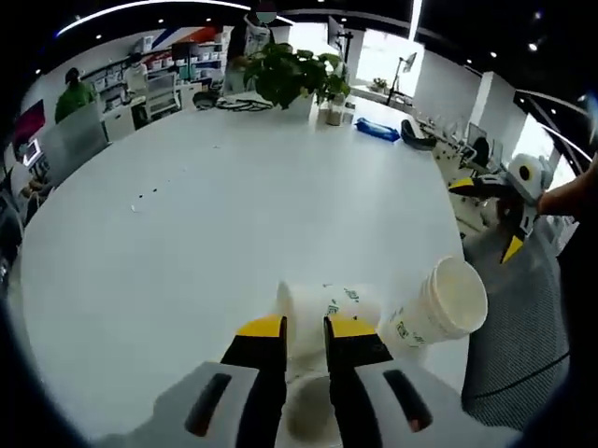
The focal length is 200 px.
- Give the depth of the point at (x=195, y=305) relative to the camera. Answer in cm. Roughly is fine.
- Seen from the camera, the point at (x=195, y=305) lies at a depth of 18 centimeters.
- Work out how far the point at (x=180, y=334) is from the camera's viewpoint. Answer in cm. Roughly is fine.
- The image puts the point at (x=180, y=334) at a depth of 15 centimeters.
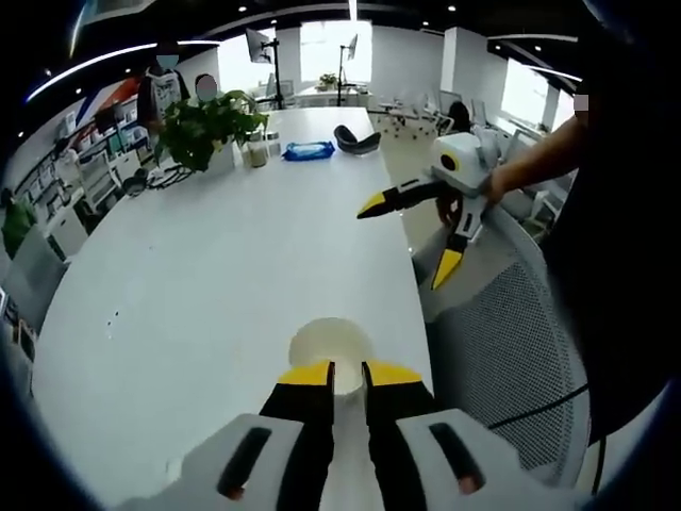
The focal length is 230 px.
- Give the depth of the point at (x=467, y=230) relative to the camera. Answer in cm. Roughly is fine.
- Seen from the camera, the point at (x=467, y=230) lies at a depth of 23 centimeters.
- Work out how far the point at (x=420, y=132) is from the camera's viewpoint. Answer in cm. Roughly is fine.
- The image puts the point at (x=420, y=132) at a depth of 379 centimeters.
